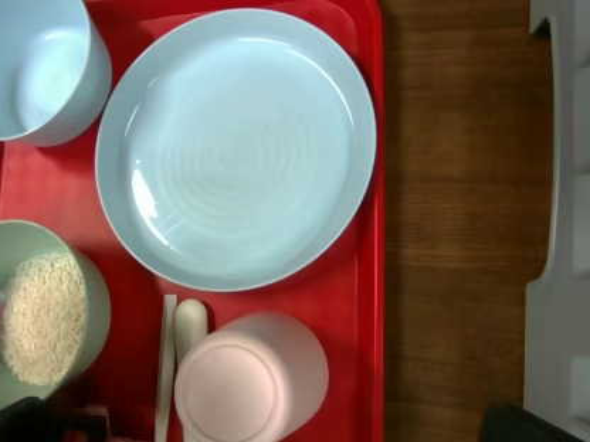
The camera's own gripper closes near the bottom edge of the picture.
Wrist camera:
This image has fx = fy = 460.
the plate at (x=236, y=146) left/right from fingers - 2.3 centimetres to the left
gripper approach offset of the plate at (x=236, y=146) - 24.1 centimetres
